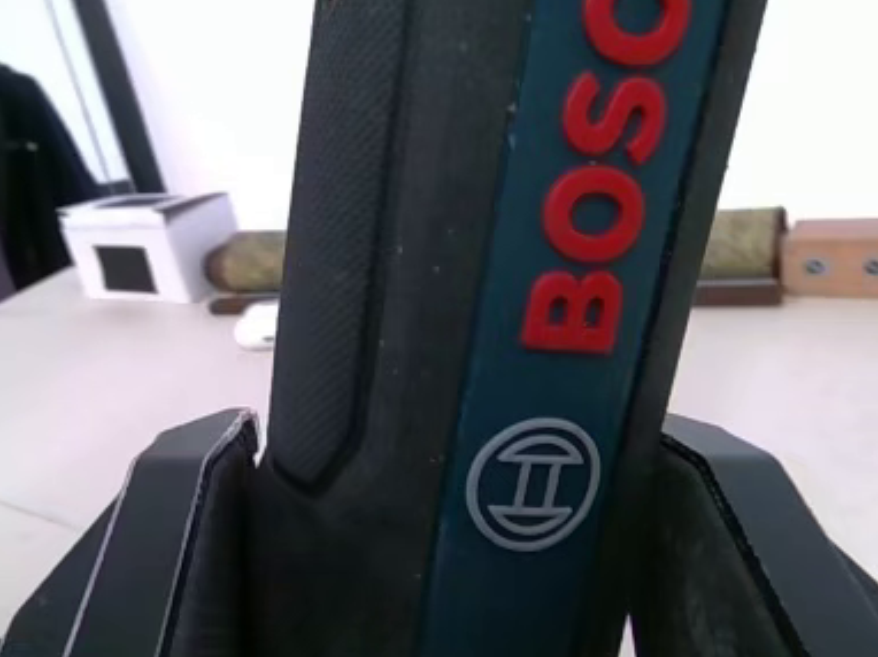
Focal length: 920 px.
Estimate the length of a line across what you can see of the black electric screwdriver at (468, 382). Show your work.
True span ~ 3.1 cm
Endpoints: (277, 359), (663, 407)
Span in the image = sqrt((663 - 277)**2 + (407 - 359)**2) = 389 px
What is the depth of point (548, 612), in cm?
7.5
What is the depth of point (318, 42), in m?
0.07
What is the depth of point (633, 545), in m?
0.08
